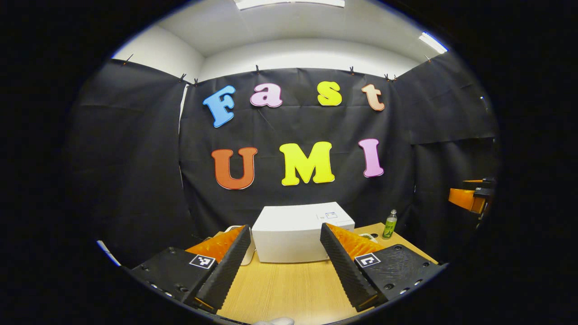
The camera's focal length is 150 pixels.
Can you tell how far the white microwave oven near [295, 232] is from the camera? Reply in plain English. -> The distance between the lens and the white microwave oven near [295, 232] is 47.3 cm.
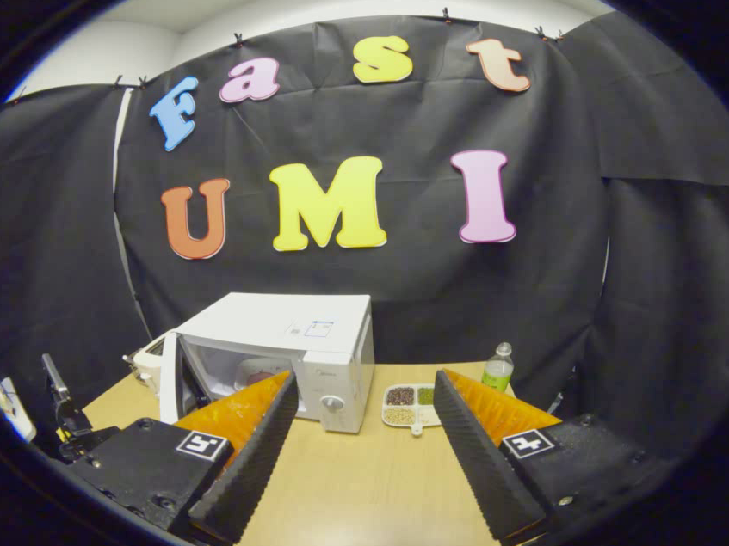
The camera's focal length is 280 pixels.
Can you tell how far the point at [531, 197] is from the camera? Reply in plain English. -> The distance between the lens and the point at [531, 197] is 69.8 cm.
